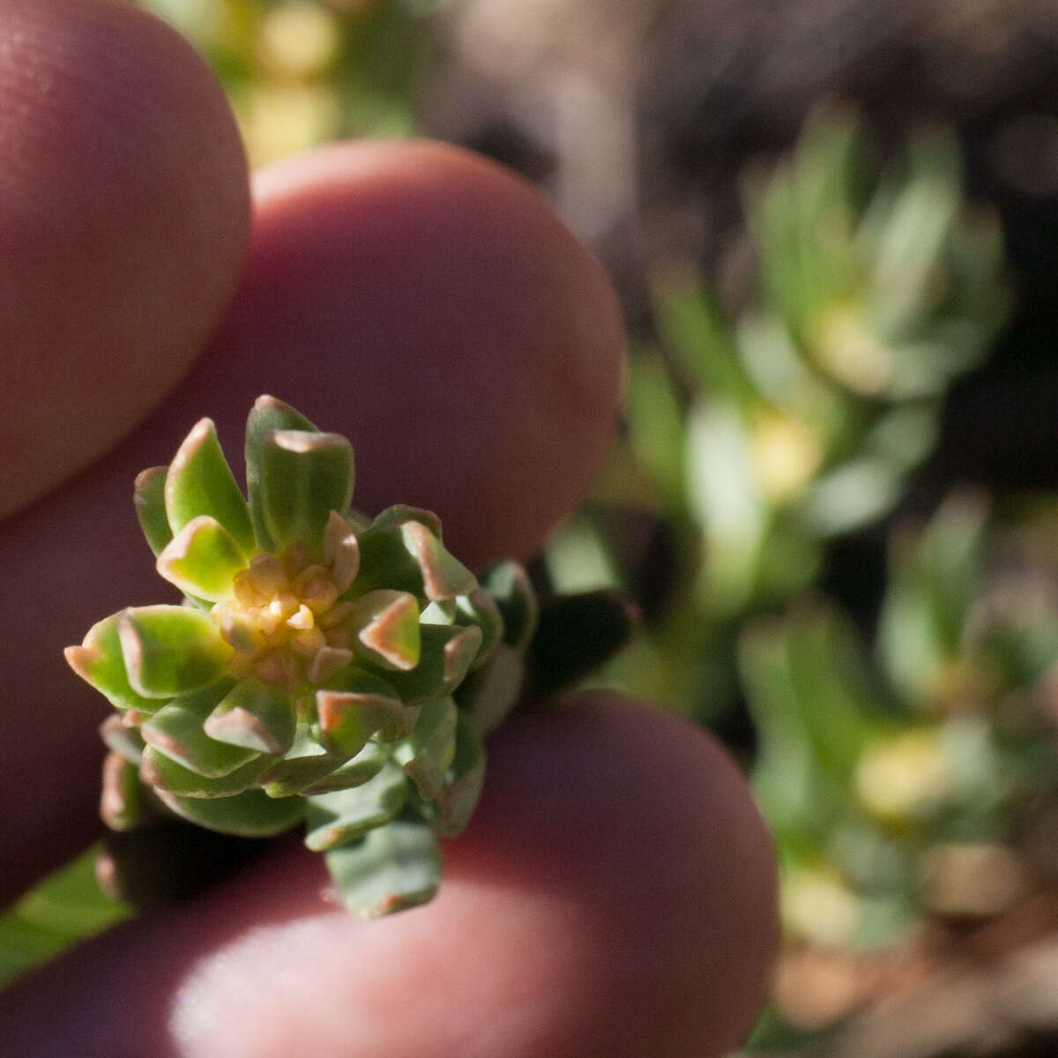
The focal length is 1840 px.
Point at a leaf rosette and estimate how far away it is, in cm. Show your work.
Pixel: (307, 663)
Edge pixels: (180, 448), (434, 888)
Span in pixels = √((434 − 180)² + (888 − 448)²) = 508 px
Real span ≈ 1.8 cm
Depth = focal length × real span / span in pixels = 1840 × 1.8 / 508 = 6.5 cm
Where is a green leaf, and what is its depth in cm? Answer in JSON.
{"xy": [255, 440], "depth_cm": 6.6}
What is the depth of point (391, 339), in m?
0.091
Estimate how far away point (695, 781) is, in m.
0.090
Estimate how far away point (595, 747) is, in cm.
9.0
